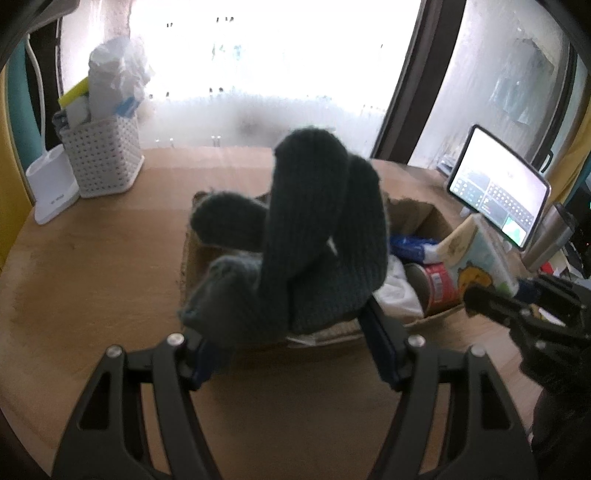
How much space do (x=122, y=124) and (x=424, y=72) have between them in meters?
0.502

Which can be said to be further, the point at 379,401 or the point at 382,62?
the point at 382,62

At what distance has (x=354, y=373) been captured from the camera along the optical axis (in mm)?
161

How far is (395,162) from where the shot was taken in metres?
0.459

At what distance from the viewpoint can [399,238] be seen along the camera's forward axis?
211 mm

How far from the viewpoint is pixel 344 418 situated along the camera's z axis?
5.26 inches

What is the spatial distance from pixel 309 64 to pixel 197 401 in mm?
477

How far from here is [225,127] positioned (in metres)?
0.387

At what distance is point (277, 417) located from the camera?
12.9cm

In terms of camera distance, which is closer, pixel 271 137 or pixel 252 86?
pixel 252 86

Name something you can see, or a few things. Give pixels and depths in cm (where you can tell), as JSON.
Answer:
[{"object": "basket", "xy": [103, 158]}, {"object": "cardboard box", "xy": [424, 214], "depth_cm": 23.1}, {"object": "dark knitted glove", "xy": [317, 236]}]

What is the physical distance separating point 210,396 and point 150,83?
1.509ft

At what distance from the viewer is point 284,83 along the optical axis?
0.338 meters

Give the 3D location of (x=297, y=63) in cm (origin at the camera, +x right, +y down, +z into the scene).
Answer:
(0.7, -30.6, 31.0)

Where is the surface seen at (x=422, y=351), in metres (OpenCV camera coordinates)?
(0.046, 0.040, 0.064)

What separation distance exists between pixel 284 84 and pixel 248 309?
0.404 metres

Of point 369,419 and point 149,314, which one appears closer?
point 369,419

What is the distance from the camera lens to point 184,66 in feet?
0.884
